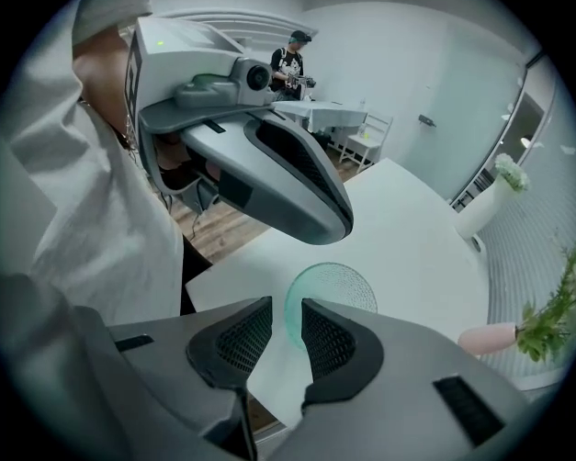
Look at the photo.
1. Given the spot at pixel <374, 246> and the spot at pixel <279, 327>, return the one closer to the camera.
The spot at pixel <279, 327>, I think.
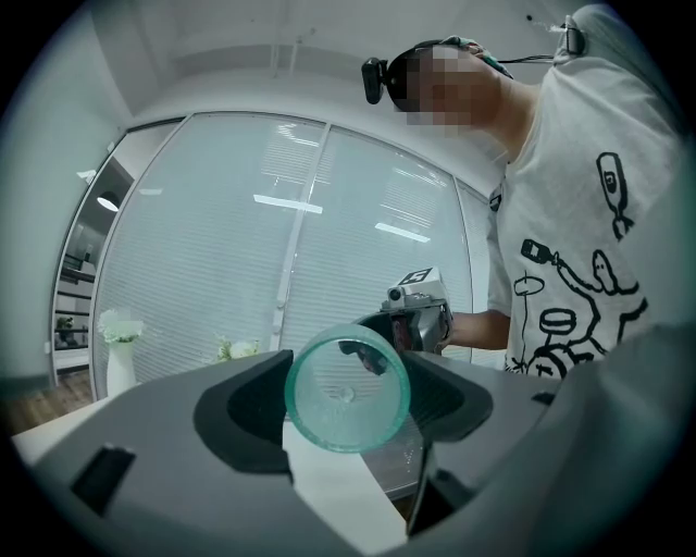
2. Given the spot at pixel <449, 255> and the spot at pixel <388, 335>, return the one closer to the camera.
The spot at pixel <388, 335>, I think.
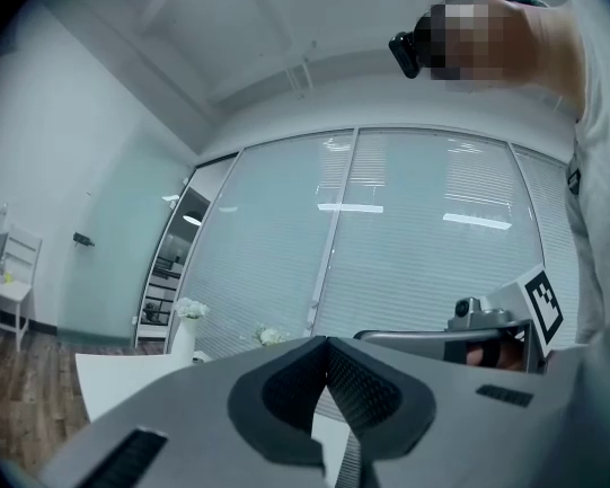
3. Given the spot at pixel <380, 159> and the spot at pixel <238, 160>, return the one closer to the camera.
The spot at pixel <380, 159>, I think.
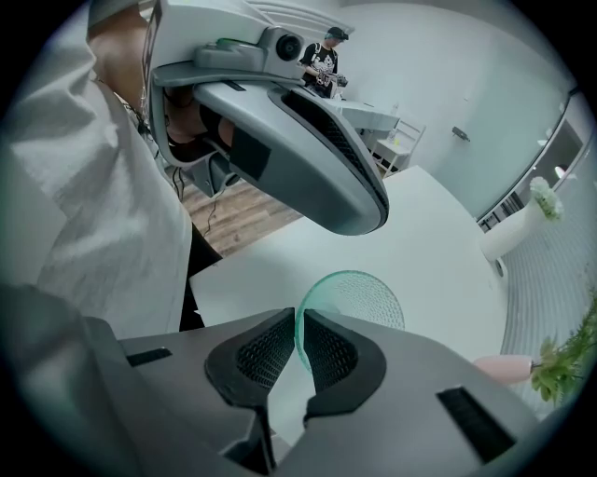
4. Given the spot at pixel <397, 199> and the spot at pixel <414, 296>, return the one closer to the camera.
The spot at pixel <414, 296>, I think.
